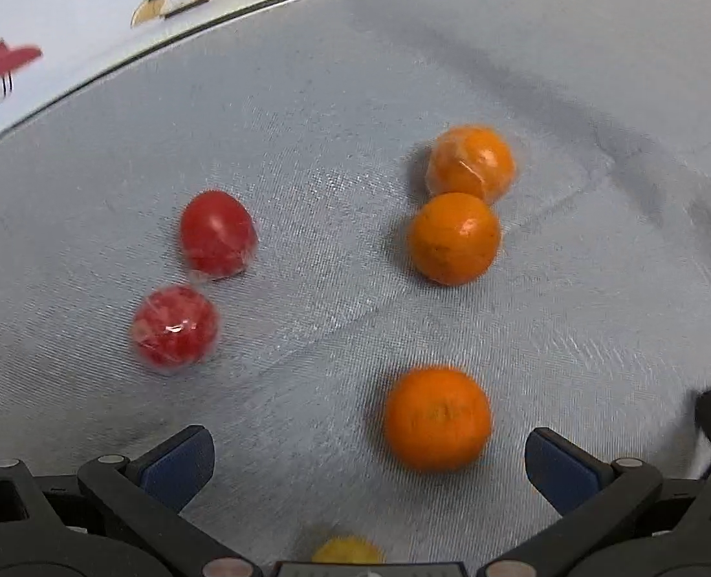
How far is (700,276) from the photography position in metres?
0.198

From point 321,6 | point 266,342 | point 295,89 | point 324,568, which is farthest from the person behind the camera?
point 321,6

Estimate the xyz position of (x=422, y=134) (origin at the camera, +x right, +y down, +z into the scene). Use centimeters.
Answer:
(3.2, -7.4, 22.1)

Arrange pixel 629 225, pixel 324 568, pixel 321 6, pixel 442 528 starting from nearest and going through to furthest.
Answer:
pixel 324 568, pixel 442 528, pixel 629 225, pixel 321 6

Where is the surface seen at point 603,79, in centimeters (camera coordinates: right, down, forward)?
(15.4, -13.4, 25.3)

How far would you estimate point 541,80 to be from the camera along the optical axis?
24.4 cm

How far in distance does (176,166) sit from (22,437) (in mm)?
135

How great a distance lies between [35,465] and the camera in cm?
14.5

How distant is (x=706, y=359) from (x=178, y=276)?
0.778 ft

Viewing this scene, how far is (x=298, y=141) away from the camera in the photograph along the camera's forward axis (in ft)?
0.705

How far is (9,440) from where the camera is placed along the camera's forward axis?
14.7cm

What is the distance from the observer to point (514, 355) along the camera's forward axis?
177mm

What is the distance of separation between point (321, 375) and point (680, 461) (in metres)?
0.154

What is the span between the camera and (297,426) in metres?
0.161

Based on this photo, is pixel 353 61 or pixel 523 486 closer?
pixel 523 486

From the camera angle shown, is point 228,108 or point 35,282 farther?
point 228,108

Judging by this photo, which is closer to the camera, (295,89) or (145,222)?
(145,222)

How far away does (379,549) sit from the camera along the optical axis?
144 mm

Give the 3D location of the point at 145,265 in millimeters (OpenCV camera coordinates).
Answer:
(-85, -10, 183)

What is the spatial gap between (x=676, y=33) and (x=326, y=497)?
0.448 m

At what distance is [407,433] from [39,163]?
0.218m

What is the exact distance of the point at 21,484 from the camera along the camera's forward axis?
7.2cm

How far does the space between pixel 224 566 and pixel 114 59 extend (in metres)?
0.278
